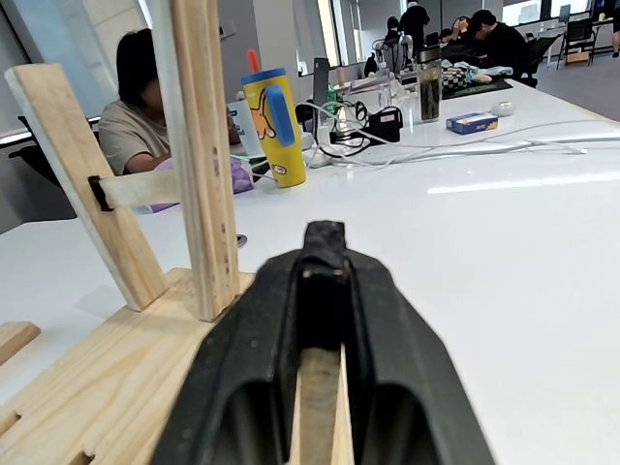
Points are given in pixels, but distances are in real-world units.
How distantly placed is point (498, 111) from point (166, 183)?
0.79m

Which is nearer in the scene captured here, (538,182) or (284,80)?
(538,182)

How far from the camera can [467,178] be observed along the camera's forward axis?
43.8cm

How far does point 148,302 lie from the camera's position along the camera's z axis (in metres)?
0.28

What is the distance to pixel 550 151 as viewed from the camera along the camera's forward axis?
458 mm

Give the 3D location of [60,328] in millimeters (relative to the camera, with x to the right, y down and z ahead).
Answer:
(-275, 88, 318)

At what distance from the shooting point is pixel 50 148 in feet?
0.76

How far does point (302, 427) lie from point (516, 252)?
0.26m

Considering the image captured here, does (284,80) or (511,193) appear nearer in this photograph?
(511,193)

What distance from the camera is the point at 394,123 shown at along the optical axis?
721 millimetres

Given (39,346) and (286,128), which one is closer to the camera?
(39,346)

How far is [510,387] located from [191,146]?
0.23 meters

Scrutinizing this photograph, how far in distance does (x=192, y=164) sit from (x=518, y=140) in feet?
1.89

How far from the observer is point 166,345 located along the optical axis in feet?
0.74

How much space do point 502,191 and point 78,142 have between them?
458 mm

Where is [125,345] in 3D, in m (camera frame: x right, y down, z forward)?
(-0.151, 0.078, 0.236)

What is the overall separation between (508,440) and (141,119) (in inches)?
54.25

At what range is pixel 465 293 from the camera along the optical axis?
9.43 inches

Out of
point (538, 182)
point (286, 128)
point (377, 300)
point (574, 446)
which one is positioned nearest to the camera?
point (377, 300)

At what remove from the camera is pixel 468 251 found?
0.938ft

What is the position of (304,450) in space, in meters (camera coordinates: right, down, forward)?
(-0.003, 0.068, 0.099)

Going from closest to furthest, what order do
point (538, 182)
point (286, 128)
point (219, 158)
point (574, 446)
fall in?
point (574, 446)
point (219, 158)
point (538, 182)
point (286, 128)

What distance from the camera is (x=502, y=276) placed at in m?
0.25
